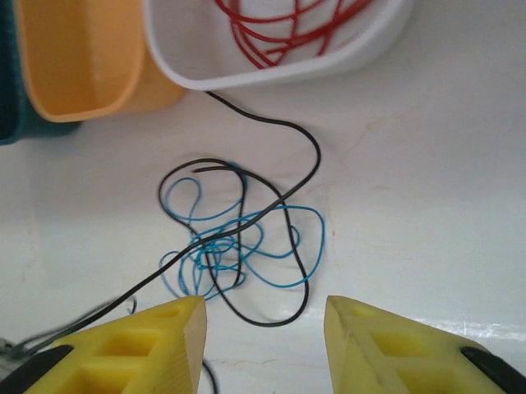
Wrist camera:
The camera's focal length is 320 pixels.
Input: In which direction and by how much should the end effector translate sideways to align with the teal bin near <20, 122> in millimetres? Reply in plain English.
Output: With respect to the gripper tips, the lateral displacement of the teal bin near <20, 122> is 236 mm left.
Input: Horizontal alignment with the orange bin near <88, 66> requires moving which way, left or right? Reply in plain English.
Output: To line up with the orange bin near <88, 66>, the gripper must shift left.
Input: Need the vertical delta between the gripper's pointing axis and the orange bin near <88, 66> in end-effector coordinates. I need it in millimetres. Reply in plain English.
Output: The up/down offset of the orange bin near <88, 66> from the tool axis, in the gripper frame, is 45 mm up.
